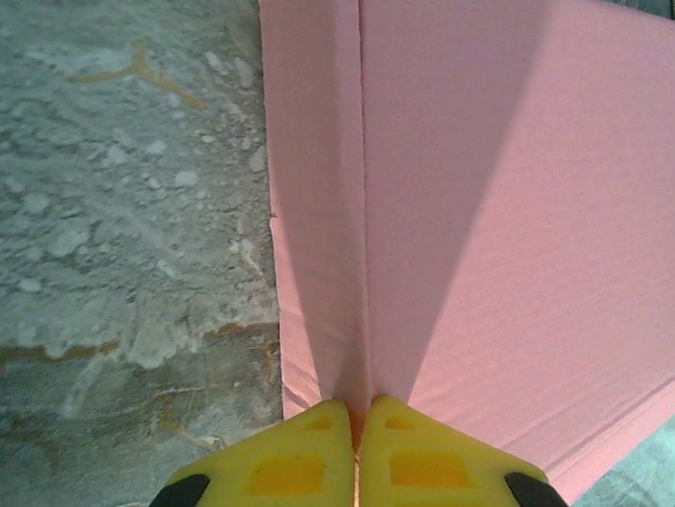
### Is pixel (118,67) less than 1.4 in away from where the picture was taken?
No

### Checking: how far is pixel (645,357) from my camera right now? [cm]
19.9 cm

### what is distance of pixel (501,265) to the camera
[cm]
11.2 cm

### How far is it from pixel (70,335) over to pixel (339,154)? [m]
0.056 m

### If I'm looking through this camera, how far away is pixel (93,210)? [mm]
78 mm

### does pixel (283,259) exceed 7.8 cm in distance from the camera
Yes

